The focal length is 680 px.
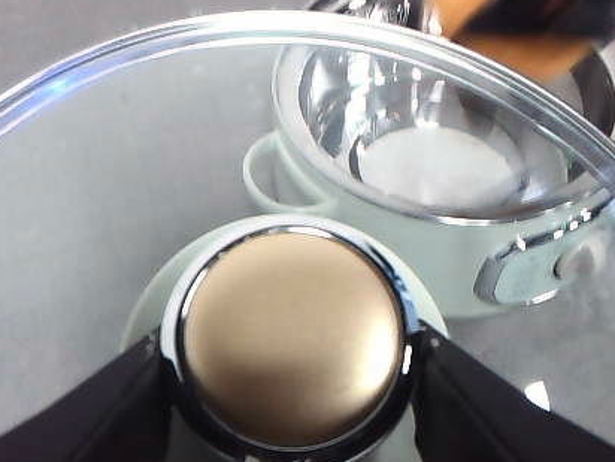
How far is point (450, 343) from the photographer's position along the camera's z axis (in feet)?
0.39

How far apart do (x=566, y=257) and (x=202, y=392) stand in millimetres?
346

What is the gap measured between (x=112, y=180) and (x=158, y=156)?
0.04 metres

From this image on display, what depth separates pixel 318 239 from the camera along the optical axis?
11.8cm

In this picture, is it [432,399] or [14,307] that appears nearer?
[432,399]

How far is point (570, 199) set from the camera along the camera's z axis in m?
0.38

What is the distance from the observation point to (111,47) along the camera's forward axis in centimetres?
17.6

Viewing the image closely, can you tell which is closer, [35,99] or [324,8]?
[35,99]

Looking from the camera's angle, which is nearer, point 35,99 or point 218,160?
point 35,99

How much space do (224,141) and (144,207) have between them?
0.09 m

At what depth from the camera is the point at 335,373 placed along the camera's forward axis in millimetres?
107

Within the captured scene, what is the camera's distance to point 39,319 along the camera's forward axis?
0.50 metres

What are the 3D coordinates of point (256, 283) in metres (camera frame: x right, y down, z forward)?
(-0.009, 0.009, 0.113)

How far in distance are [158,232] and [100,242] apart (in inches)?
1.81

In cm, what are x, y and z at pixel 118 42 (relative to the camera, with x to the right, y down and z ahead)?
(-5.0, -5.0, 17.8)

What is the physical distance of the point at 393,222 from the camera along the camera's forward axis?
38.6cm

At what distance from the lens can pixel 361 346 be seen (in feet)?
0.36

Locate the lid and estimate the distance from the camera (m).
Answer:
[29,223], 0.543 m
